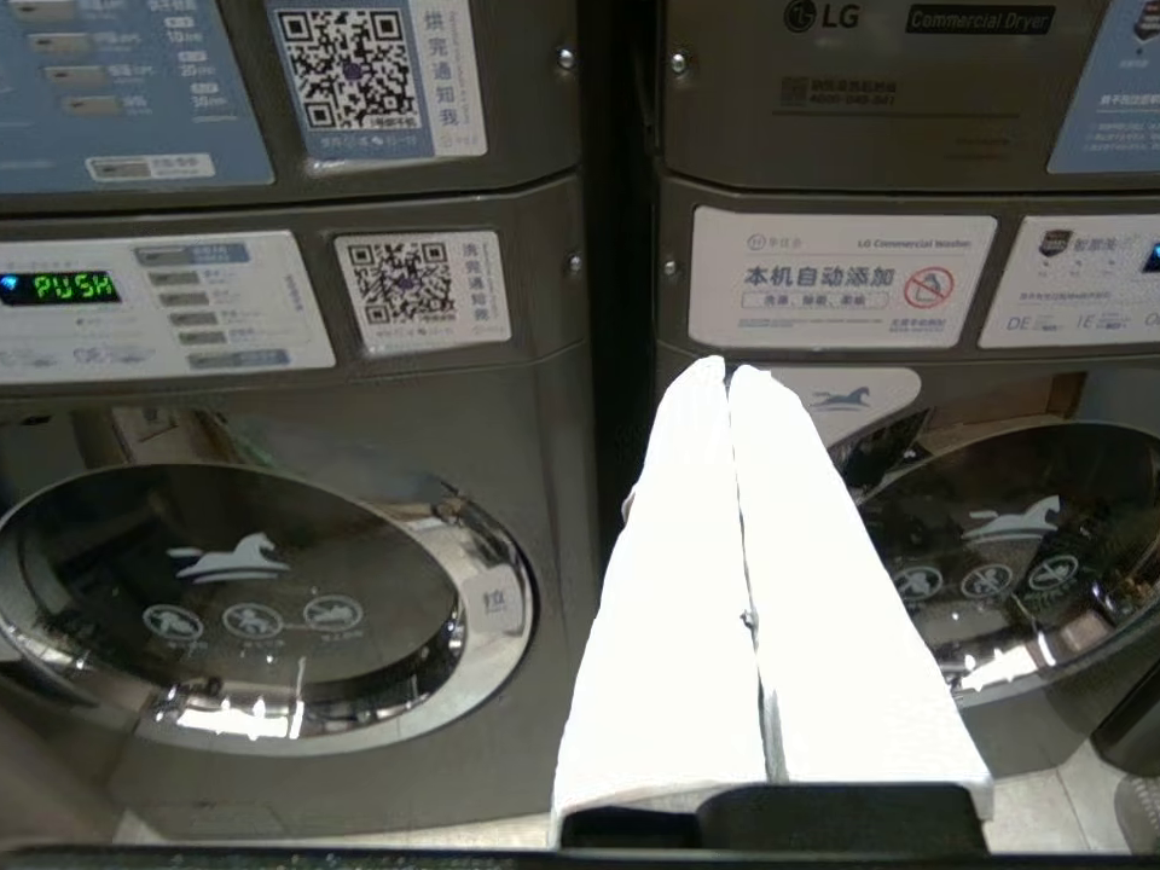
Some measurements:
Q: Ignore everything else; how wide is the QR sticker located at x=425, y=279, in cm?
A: 9.9 cm.
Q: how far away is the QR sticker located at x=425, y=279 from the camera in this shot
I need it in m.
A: 0.508 m.
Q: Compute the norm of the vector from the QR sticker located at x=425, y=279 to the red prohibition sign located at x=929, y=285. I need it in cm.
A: 33.3 cm.
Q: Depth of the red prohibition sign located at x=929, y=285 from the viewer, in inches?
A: 21.0 in.
